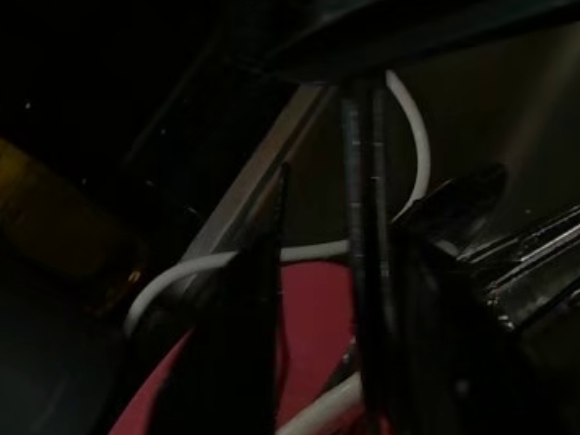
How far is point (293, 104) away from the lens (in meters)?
0.533

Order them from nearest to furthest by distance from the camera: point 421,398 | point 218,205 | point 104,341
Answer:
point 421,398, point 104,341, point 218,205

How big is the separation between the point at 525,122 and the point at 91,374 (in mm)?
425

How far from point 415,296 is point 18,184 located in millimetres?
468

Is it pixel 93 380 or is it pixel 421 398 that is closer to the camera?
pixel 421 398

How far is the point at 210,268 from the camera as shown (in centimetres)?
46.8

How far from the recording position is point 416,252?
0.327ft

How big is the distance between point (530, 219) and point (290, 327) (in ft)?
1.130

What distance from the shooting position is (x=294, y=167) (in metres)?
0.521

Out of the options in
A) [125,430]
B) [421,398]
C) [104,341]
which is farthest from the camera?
[104,341]

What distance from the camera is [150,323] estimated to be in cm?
44.5

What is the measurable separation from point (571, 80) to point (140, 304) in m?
0.427

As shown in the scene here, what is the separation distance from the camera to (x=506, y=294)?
1.690ft

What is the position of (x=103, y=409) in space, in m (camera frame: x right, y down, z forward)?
(-0.114, 0.117, 0.398)

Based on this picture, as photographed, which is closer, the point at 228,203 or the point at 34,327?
the point at 34,327

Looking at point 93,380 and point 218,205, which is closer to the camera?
point 93,380

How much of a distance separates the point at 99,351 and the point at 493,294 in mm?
305

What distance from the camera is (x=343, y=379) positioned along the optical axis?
22.5 cm

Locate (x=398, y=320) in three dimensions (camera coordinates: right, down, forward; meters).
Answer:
(0.016, 0.016, 0.098)

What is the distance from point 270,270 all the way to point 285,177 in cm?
41.9

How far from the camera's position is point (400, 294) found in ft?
0.323

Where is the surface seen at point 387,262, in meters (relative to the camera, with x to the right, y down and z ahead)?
(0.016, 0.007, 0.104)

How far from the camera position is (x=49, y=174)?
1.647 feet
